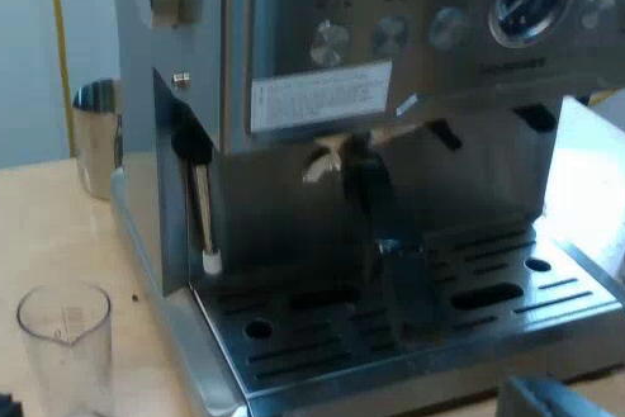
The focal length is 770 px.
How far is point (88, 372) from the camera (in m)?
0.436
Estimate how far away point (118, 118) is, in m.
0.668
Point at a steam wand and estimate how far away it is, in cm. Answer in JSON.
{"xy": [203, 218], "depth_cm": 49.0}
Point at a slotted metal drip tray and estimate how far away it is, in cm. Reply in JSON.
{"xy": [365, 341], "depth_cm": 49.6}
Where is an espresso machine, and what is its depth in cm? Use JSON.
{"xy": [372, 198], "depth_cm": 37.4}
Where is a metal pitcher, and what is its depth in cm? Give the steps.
Position in the image: (96, 136)
Edges: (94, 81), (100, 198)
Apparent span = √((100 - 94)² + (198 - 81)²) = 117 px
Real span ≈ 10.6 cm
Depth = focal length × real span / apparent span = 770 × 10.6 / 117 = 69.8 cm
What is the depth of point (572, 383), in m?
0.551
